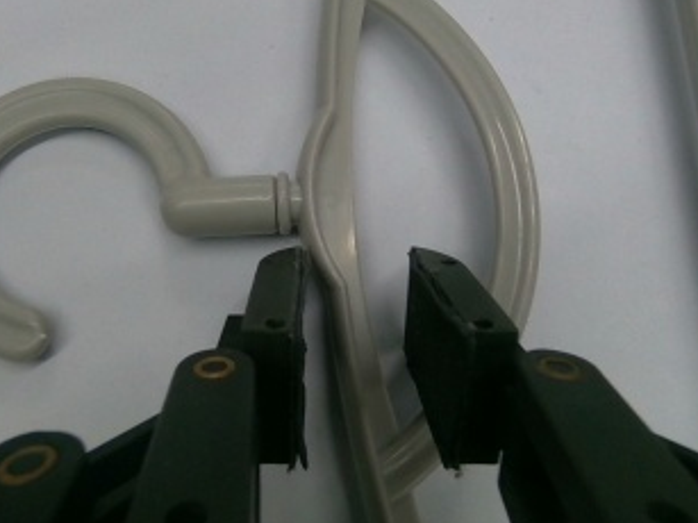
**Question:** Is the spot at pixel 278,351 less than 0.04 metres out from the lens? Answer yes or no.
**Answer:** No.

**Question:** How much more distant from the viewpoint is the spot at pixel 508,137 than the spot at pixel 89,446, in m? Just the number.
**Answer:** 0.021

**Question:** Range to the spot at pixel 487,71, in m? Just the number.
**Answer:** 0.120

